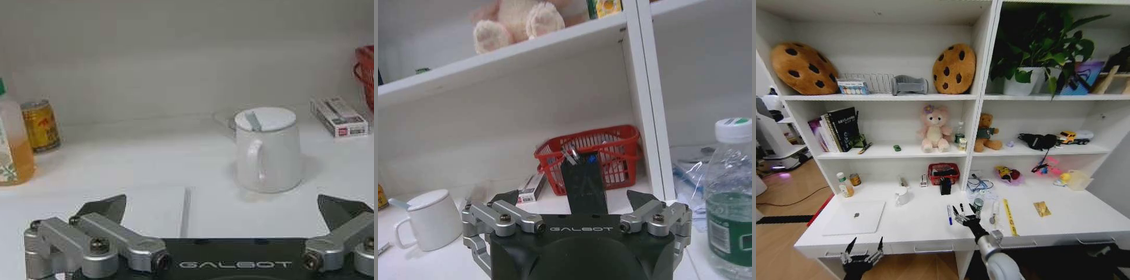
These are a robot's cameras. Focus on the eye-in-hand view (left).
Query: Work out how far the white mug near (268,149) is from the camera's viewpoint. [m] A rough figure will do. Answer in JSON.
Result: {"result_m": 0.53}
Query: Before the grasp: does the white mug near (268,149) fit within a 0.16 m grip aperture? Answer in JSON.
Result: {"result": true}
